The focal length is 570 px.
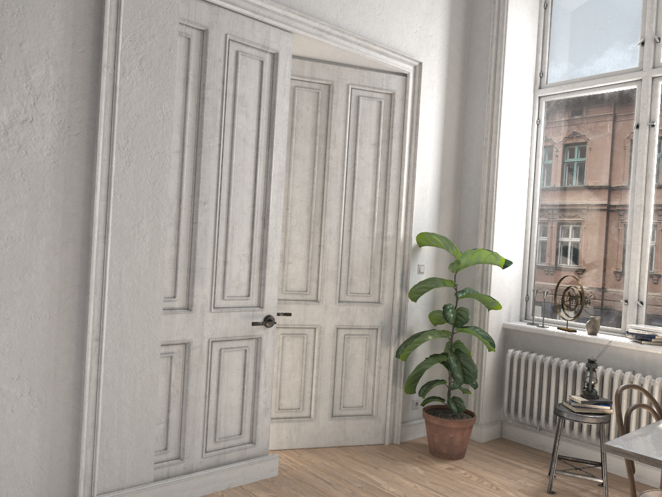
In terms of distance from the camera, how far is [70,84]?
2.76 metres

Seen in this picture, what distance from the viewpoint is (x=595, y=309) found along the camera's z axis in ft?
14.5

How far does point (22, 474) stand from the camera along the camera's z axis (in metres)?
2.70

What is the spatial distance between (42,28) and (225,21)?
102 cm

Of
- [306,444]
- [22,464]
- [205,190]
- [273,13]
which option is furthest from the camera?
[306,444]

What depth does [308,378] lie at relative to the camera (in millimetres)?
4192

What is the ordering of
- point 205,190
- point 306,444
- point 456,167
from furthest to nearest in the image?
point 456,167 → point 306,444 → point 205,190

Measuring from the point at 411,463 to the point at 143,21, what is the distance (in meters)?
3.25

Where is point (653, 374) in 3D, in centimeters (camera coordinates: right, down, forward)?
(219, 82, 389)

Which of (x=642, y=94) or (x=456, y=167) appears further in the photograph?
(x=456, y=167)

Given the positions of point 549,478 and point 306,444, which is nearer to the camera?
point 549,478

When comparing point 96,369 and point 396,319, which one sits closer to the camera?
point 96,369

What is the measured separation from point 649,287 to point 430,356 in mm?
1656

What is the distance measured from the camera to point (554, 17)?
4.78 m

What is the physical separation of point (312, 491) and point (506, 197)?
8.87 ft

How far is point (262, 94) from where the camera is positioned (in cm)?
353

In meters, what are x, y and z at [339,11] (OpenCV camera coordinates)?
(0.06, -1.63, 3.86)

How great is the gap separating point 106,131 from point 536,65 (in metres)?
3.59

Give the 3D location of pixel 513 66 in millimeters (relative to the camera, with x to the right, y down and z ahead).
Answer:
(1471, -1501, 4618)

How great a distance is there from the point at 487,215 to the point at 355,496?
7.81 ft

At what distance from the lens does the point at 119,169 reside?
116 inches

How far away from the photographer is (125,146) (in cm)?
295

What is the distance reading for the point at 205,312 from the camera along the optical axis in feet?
10.9
